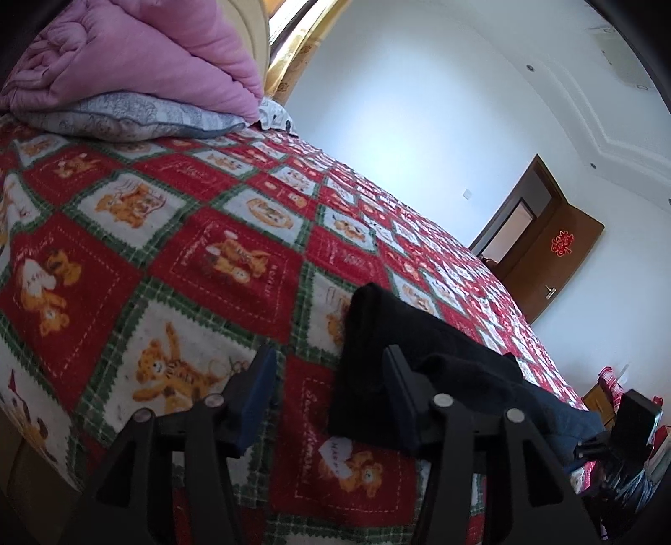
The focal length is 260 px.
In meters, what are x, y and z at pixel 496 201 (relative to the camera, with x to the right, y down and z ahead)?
(1.825, -0.920, 2.228)

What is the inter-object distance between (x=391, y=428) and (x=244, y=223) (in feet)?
0.609

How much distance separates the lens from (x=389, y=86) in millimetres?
1703

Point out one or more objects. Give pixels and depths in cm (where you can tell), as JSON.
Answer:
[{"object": "brown door", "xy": [554, 264]}, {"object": "patterned bedspread", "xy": [168, 235], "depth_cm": 14.3}, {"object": "black pants", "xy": [424, 356], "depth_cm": 16.8}]

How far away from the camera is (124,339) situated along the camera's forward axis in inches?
3.61

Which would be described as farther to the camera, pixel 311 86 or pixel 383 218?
pixel 311 86

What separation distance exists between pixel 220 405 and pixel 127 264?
10.3 centimetres

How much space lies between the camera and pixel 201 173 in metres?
0.227

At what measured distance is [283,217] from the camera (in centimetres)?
25.2

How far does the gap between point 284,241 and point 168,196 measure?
0.354 ft

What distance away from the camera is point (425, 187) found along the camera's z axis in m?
2.229

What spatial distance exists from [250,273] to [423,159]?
2439 millimetres

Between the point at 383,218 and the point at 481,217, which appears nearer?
the point at 383,218

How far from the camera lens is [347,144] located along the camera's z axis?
2.036 m

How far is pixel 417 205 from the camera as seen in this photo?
92.04 inches

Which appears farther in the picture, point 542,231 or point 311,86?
point 542,231

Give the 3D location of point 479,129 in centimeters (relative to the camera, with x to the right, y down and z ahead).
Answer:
(148.0, -153.4, 183.0)

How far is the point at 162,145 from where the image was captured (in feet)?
0.766
